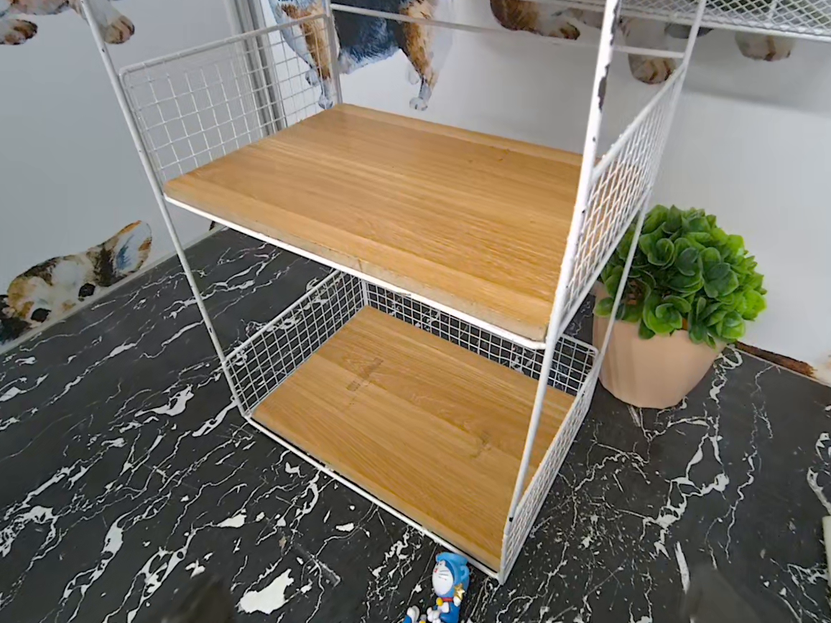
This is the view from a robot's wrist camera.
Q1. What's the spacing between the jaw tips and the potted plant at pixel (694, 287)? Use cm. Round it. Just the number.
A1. 36

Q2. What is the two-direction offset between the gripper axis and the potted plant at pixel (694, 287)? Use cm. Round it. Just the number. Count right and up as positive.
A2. [19, -6]

